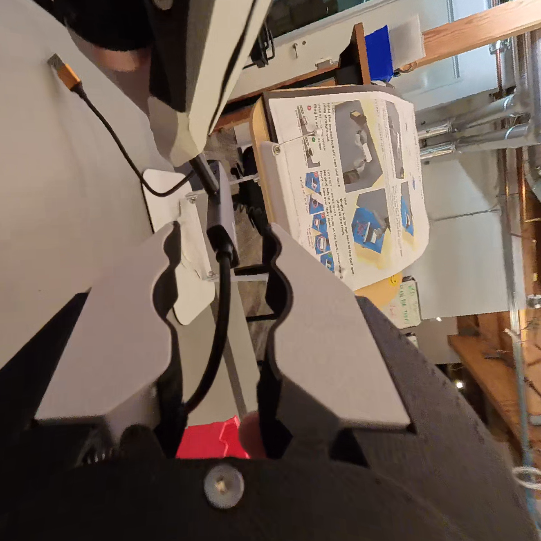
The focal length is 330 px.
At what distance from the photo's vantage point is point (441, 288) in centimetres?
485.0

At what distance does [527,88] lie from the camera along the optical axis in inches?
107.80

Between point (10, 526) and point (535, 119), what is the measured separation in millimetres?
3541

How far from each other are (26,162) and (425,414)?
30.7 centimetres

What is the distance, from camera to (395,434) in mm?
66

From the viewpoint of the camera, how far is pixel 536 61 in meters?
2.601

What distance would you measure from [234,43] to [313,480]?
0.120 meters

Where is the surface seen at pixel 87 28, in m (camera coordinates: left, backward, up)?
(0.052, -0.084, 0.068)

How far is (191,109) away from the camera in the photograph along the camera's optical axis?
103 millimetres

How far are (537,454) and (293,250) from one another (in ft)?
21.097

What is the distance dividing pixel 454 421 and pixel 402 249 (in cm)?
55.1

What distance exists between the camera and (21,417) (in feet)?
0.185

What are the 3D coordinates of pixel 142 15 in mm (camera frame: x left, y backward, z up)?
(36, -84, 71)

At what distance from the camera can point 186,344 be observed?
0.465 meters

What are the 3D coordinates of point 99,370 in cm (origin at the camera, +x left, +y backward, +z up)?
(3.8, -6.7, -2.2)

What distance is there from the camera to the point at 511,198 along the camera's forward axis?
4182 millimetres

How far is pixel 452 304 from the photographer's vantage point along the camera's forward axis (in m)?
4.901

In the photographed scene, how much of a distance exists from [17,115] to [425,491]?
33.3 cm
